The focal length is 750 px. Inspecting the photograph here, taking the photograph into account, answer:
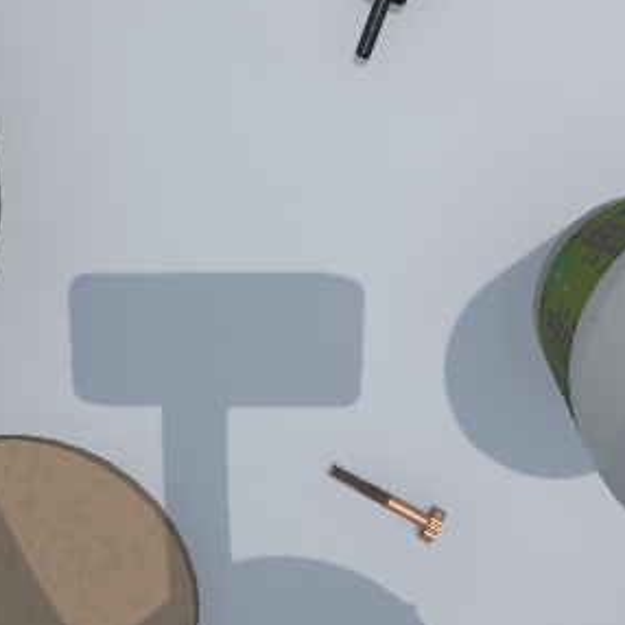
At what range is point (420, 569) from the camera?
200mm

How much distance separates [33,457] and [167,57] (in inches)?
4.32

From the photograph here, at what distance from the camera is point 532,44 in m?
0.174

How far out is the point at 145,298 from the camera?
20.3cm

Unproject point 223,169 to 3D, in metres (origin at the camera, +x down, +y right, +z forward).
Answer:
(-0.035, -0.021, 0.194)

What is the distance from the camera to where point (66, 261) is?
0.676 ft

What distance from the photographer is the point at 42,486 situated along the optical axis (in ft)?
0.702

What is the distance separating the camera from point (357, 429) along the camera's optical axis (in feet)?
0.649

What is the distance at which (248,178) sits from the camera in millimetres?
193

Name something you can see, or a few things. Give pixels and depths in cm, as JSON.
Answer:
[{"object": "coaster", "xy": [33, 586], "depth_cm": 22.0}, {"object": "bolt", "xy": [396, 505], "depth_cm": 19.2}]

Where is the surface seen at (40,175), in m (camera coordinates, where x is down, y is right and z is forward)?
(-0.033, -0.067, 0.204)

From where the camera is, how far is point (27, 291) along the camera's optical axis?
0.210 metres
